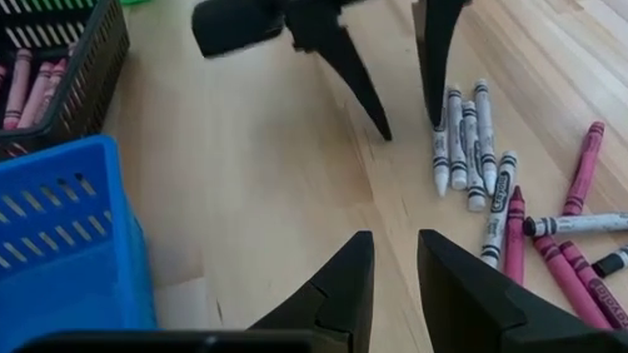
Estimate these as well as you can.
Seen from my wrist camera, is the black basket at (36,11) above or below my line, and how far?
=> Just 64 mm up.
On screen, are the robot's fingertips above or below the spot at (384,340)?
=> The robot's fingertips appear above the spot at (384,340) in the photo.
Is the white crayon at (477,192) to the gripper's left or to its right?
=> right
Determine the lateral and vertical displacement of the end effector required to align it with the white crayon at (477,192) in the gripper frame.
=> Move the gripper 51 mm right and 29 mm down.
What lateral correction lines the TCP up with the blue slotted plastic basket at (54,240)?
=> From here, 155 mm left.
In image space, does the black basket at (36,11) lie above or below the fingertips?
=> In the photo, the black basket at (36,11) is above the fingertips.
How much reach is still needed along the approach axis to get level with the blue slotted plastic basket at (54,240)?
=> About 71 mm, forward only.
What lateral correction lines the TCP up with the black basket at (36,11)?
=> Estimate: 236 mm left.
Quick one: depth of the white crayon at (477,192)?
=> It's roughly 218 mm from the lens.
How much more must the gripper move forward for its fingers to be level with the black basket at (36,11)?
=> About 205 mm.
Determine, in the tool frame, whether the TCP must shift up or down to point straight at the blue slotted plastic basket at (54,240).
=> You'd move down.
